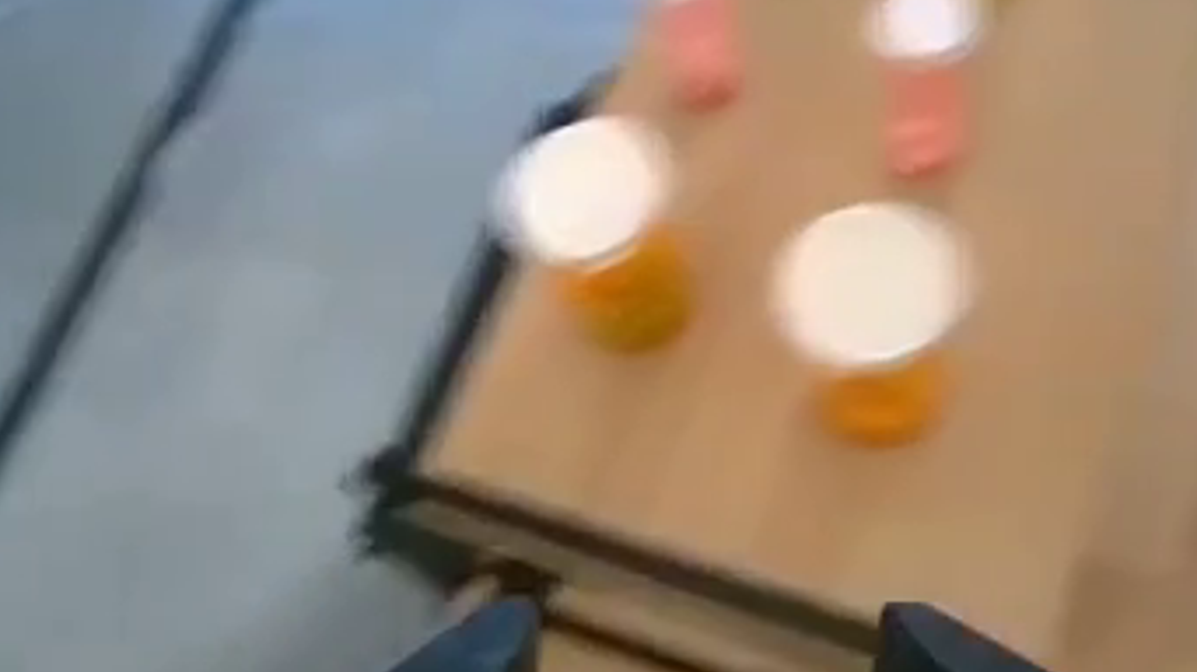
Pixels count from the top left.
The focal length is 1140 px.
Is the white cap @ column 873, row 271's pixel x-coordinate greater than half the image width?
yes

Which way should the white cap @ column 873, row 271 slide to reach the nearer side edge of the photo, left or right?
right

